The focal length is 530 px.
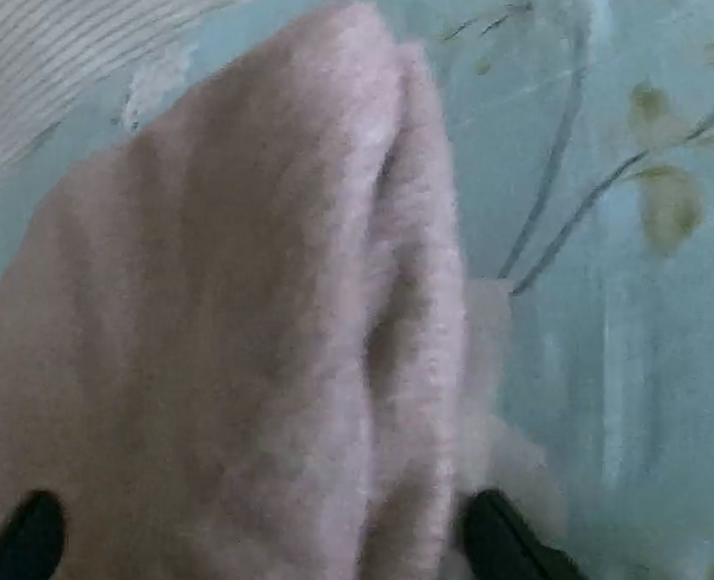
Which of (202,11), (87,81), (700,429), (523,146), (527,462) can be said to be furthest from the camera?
(87,81)

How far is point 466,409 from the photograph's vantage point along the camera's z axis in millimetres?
119

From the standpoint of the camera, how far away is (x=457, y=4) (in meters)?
0.183

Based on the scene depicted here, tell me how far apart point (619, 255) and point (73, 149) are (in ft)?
1.178

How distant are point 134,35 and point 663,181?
33.9cm

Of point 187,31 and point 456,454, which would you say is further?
point 187,31

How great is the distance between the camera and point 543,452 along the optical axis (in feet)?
0.338

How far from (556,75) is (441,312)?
0.086 m

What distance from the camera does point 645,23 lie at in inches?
5.04

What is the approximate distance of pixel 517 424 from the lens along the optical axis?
0.360ft

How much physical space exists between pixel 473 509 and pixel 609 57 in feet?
0.422

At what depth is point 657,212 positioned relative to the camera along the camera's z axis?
0.108 meters

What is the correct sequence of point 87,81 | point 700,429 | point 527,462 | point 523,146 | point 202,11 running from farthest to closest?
point 87,81
point 202,11
point 523,146
point 527,462
point 700,429

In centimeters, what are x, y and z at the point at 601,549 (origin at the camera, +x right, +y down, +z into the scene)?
(5.1, 4.8, 8.6)

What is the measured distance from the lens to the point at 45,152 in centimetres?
37.4

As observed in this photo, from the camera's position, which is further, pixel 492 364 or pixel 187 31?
pixel 187 31

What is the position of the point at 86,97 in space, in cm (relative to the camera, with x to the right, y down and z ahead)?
(-20.2, -15.7, 35.0)

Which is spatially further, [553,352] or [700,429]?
[553,352]

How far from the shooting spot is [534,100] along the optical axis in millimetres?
143

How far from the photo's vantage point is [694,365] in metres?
0.090

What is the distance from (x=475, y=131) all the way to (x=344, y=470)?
0.107 metres

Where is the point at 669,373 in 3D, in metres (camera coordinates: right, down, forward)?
(0.065, 0.015, 0.093)

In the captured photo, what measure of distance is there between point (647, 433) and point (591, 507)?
1.8 cm
